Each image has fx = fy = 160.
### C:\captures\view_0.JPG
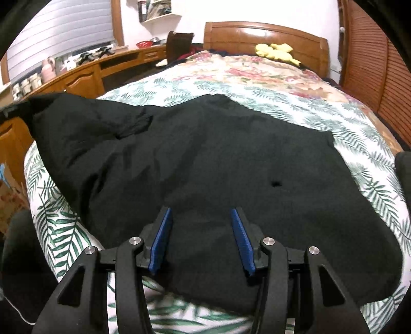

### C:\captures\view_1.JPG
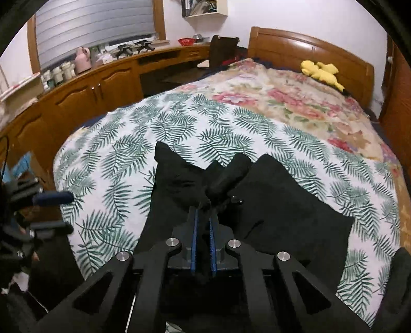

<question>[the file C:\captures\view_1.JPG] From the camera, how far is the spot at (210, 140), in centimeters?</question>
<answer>Relative to the camera, the spot at (210, 140) sits at a depth of 45.4 centimetres.</answer>
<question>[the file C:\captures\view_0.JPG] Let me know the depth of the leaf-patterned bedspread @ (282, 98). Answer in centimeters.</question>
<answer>The leaf-patterned bedspread @ (282, 98) sits 45.0 centimetres from the camera.</answer>
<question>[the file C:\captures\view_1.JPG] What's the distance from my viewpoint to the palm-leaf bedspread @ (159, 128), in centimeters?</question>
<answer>From where the picture was taken, the palm-leaf bedspread @ (159, 128) is about 50.4 centimetres away.</answer>
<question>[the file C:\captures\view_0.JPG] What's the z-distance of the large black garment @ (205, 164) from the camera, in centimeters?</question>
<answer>The large black garment @ (205, 164) lies at roughly 17.0 centimetres from the camera.</answer>
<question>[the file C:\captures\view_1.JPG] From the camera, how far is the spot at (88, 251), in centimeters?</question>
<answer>The depth at the spot at (88, 251) is 20.3 centimetres.</answer>
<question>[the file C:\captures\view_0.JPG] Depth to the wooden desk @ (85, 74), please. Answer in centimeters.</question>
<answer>The range from the camera to the wooden desk @ (85, 74) is 81.4 centimetres.</answer>
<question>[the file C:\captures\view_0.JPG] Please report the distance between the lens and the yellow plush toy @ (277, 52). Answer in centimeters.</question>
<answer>From the look of it, the yellow plush toy @ (277, 52) is 110.8 centimetres from the camera.</answer>
